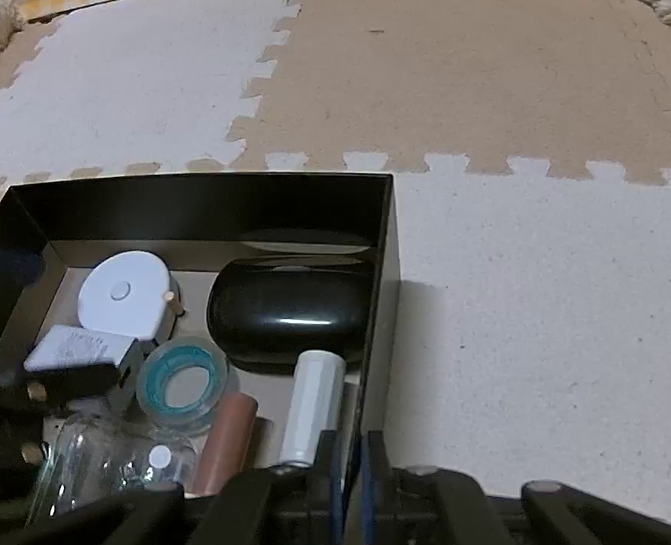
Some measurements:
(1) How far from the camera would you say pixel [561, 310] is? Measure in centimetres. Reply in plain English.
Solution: 25.0 cm, roughly.
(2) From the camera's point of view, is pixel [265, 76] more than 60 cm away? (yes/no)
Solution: No.
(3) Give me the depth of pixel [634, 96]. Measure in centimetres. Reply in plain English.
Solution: Estimated at 33.9 cm.
